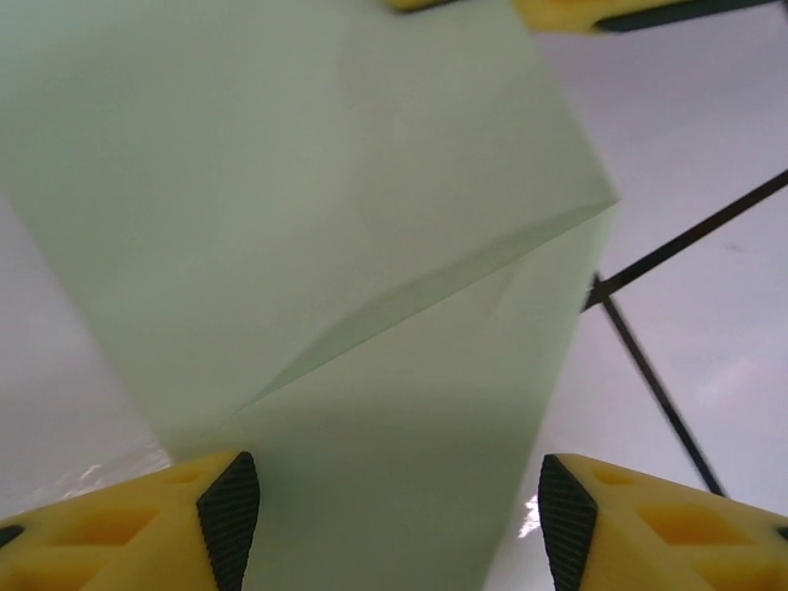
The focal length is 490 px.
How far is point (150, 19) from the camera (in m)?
0.117
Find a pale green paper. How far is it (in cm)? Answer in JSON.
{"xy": [318, 216], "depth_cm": 11.7}
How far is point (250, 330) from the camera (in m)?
0.112
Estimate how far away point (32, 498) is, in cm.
10.2
